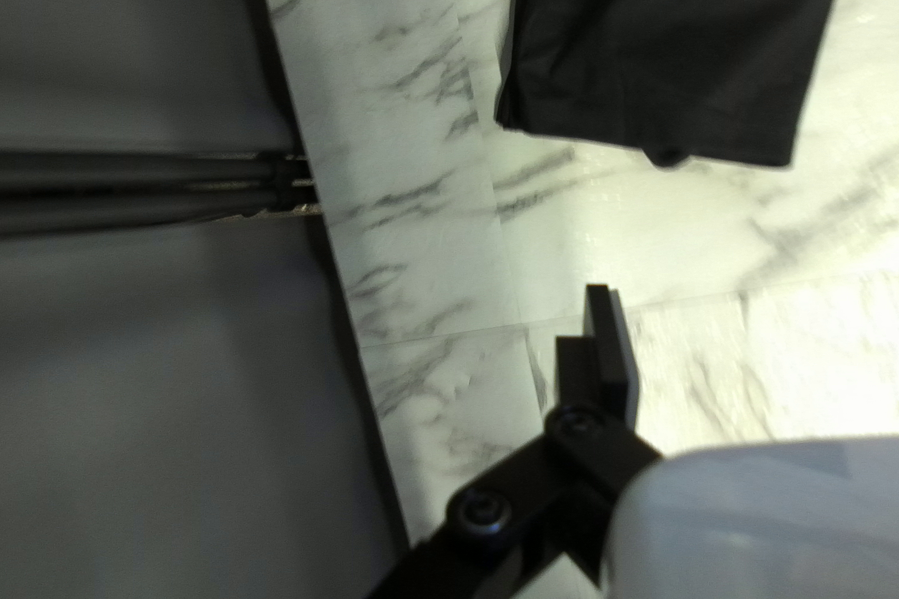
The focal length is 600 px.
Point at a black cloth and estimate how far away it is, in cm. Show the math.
Pixel: (670, 77)
Edges: (505, 81), (808, 83)
Span in the image = √((808 − 505)² + (83 − 81)²) = 303 px
Actual span ≈ 21.4 cm
Depth = focal length × actual span ÷ span in the image = 600 × 21.4 ÷ 303 = 42.4 cm
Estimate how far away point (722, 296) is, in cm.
46.2
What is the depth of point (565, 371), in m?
0.12
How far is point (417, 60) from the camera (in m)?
0.47
